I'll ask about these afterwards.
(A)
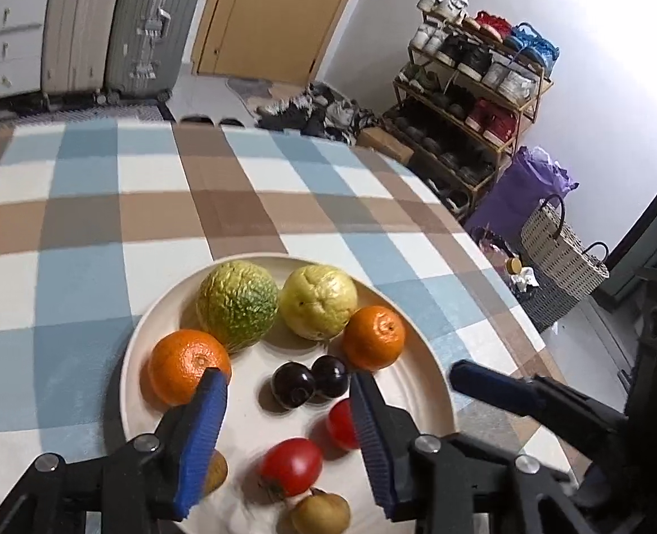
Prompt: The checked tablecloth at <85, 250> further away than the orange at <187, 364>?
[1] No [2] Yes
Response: 2

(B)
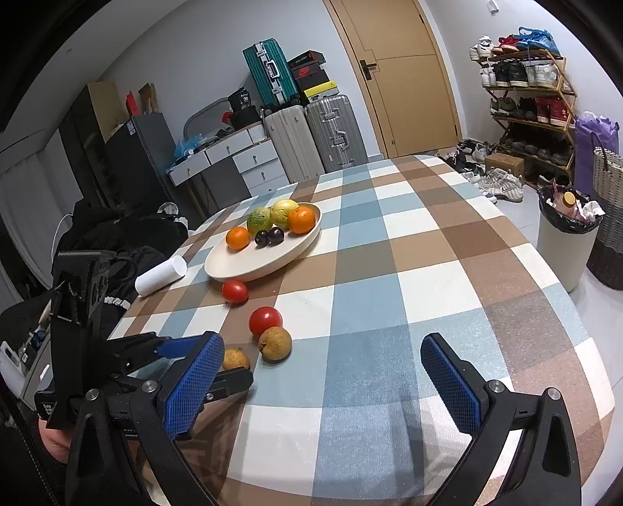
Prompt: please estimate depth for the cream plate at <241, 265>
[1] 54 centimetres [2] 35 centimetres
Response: 2

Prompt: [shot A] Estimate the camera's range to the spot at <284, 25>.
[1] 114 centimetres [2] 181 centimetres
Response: 2

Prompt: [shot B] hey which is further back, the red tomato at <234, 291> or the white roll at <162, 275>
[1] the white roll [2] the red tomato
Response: 1

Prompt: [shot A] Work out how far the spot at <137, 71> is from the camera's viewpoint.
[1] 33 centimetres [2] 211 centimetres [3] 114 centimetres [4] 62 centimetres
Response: 3

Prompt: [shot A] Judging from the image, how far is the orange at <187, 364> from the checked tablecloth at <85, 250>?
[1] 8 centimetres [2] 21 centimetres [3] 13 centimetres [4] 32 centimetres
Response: 3

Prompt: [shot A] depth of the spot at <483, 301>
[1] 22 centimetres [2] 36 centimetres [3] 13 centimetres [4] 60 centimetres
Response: 2

